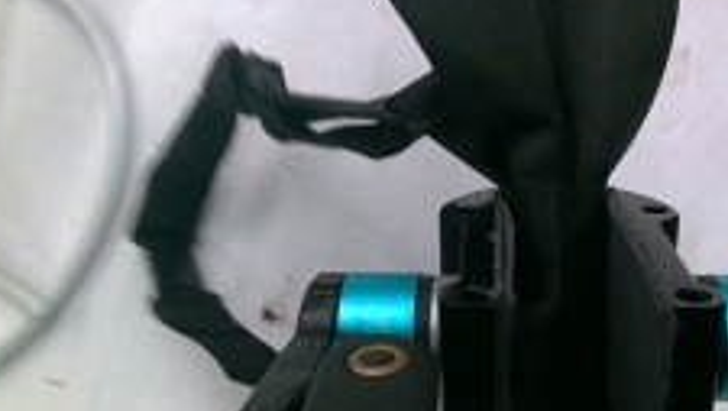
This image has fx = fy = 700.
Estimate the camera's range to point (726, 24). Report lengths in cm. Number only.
17
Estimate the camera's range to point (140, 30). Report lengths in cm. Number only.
22
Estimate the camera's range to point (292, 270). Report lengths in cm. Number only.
18
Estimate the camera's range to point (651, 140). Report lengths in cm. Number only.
17
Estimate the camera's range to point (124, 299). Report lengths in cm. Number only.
19
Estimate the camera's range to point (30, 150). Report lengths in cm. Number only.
21
